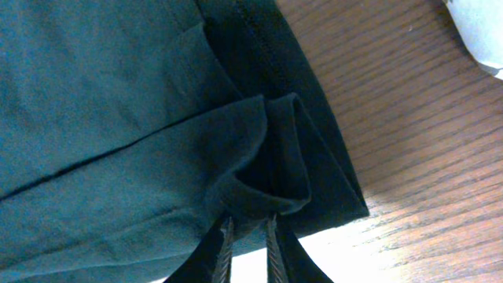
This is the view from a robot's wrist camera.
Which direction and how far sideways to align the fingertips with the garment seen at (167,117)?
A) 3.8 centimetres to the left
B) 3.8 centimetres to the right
A) 3.8 centimetres to the left
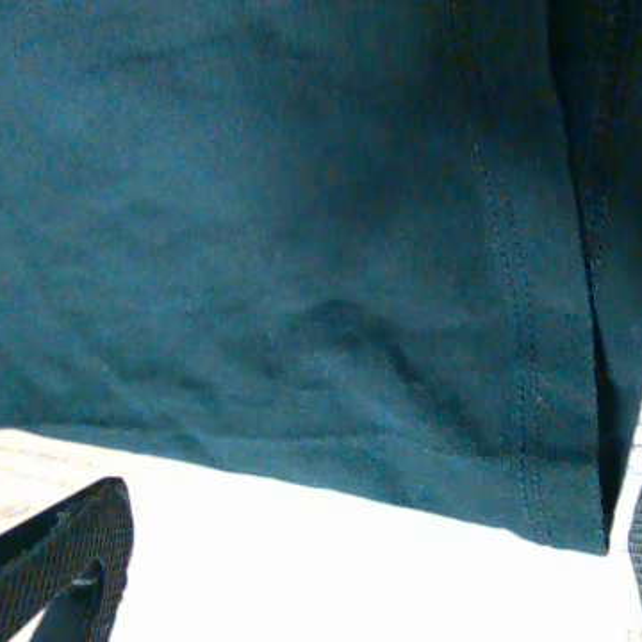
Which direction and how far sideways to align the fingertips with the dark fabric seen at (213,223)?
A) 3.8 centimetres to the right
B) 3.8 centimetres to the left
B) 3.8 centimetres to the left
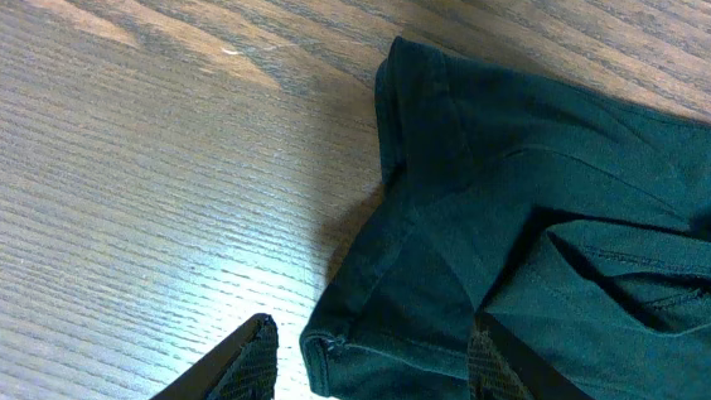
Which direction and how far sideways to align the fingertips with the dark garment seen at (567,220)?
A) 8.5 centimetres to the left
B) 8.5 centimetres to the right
B) 8.5 centimetres to the right
